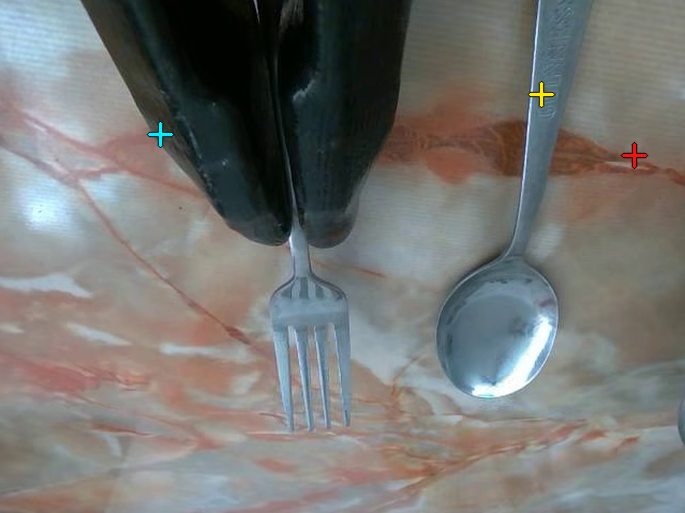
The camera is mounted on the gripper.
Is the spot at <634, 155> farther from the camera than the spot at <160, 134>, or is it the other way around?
the spot at <634, 155>
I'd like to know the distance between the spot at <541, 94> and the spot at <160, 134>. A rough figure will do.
83 mm
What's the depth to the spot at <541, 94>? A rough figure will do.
100 mm
